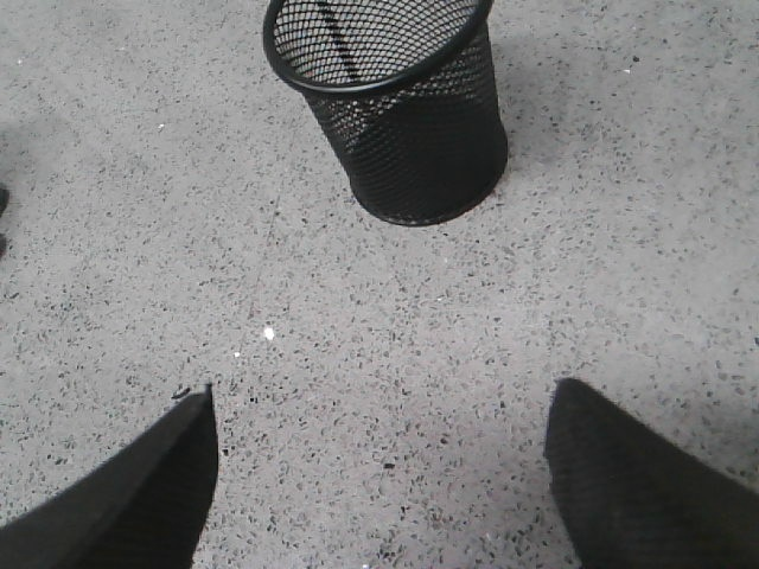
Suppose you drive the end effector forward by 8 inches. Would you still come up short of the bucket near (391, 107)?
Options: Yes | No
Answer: No
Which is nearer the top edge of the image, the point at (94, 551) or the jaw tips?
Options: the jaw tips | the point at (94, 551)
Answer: the jaw tips
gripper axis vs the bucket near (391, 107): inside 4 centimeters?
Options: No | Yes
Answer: No
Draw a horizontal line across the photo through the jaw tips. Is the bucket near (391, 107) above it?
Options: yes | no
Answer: yes
